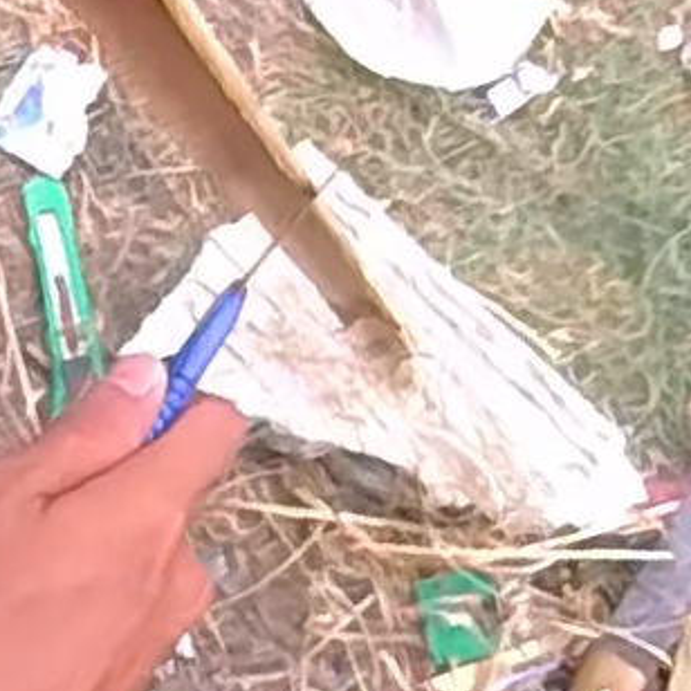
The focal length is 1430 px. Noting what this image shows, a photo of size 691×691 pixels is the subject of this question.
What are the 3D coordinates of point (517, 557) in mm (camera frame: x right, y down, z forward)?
(77, 96, 656)

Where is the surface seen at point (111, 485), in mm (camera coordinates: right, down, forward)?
(-58, 35, 351)

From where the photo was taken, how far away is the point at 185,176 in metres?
0.723

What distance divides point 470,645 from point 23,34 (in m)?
0.381

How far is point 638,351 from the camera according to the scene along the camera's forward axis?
71.7 cm

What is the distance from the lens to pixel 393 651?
0.679m

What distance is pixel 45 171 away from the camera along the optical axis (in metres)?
0.718

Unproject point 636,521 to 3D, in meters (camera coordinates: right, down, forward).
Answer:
(0.136, 0.082, 0.684)

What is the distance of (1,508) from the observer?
333 mm

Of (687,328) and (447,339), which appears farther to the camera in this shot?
(687,328)

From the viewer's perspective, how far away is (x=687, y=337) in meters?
0.726

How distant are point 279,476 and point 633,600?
0.570ft

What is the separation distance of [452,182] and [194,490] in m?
0.401

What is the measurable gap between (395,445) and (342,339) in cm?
5.3

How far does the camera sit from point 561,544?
673 millimetres

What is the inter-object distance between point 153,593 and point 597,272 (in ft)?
1.395

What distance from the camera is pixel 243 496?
2.205 ft

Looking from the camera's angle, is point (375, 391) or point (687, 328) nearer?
point (375, 391)

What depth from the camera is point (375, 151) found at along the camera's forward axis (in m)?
0.726

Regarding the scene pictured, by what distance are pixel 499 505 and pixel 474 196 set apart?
6.70 inches
